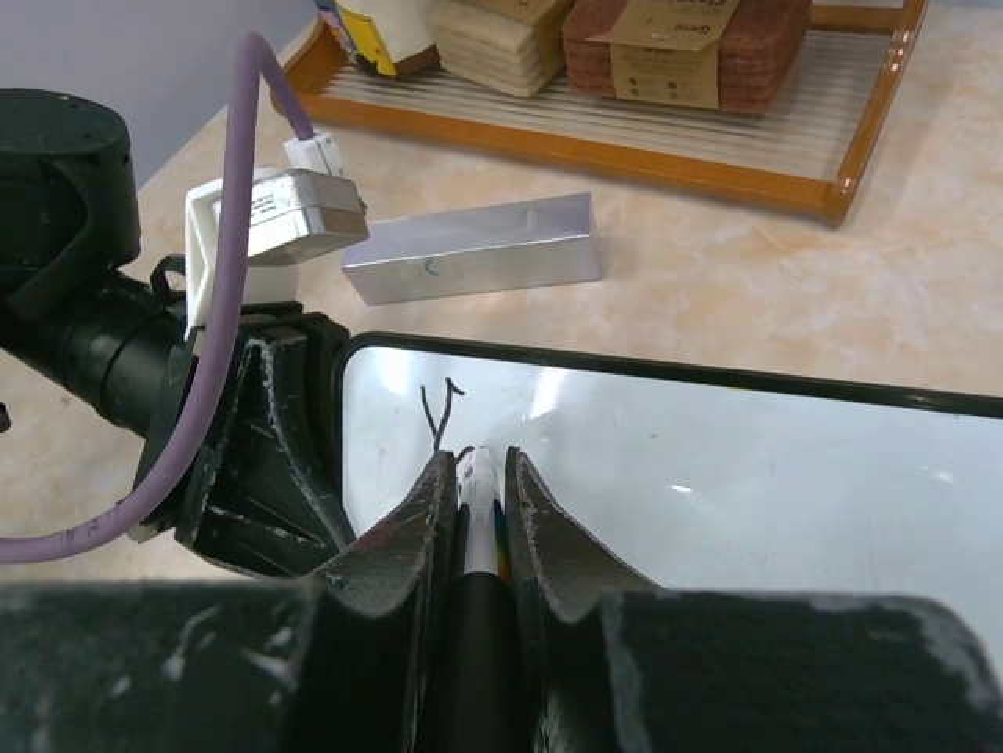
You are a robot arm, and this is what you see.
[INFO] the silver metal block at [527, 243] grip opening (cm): 5
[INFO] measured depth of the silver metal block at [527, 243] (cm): 38
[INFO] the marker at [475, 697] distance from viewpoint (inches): 3
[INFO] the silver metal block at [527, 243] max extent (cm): 16
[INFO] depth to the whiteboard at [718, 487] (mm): 193
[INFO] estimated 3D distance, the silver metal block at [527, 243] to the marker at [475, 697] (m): 0.33
